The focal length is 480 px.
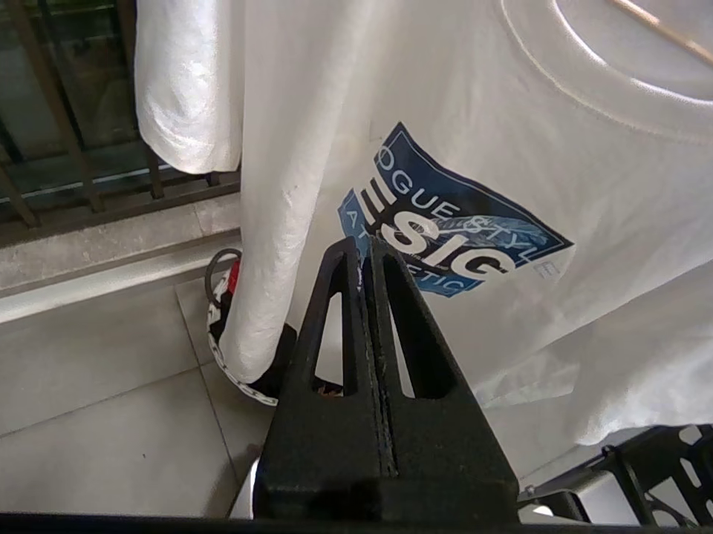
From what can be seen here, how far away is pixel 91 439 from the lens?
3.174ft

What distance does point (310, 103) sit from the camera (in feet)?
0.910

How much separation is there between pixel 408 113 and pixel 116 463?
1.007 meters

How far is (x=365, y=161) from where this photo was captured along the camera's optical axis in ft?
1.107

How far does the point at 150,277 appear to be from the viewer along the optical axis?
3.312 feet

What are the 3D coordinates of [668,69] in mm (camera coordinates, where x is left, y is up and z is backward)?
(-129, 82, -210)

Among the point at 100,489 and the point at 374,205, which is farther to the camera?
the point at 100,489

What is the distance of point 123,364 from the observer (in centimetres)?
102.6

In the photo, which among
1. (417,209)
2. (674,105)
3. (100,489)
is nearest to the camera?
(674,105)

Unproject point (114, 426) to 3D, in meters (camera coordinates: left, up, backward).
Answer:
(0.521, -0.345, -0.987)

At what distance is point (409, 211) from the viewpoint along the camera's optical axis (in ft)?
1.094

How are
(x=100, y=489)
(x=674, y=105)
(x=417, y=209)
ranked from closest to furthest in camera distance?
1. (x=674, y=105)
2. (x=417, y=209)
3. (x=100, y=489)

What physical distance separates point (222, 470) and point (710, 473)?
33.85 inches

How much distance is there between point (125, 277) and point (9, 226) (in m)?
0.230

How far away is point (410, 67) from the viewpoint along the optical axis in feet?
0.872

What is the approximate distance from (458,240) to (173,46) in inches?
8.43

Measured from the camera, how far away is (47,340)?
0.990 meters

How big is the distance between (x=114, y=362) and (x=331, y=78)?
0.976m

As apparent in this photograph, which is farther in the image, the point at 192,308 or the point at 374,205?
the point at 192,308

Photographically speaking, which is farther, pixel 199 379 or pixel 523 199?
pixel 199 379

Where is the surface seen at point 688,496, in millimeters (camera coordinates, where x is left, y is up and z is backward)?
(-363, -253, -552)

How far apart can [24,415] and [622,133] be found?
3.764ft

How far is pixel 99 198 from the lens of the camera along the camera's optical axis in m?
0.871
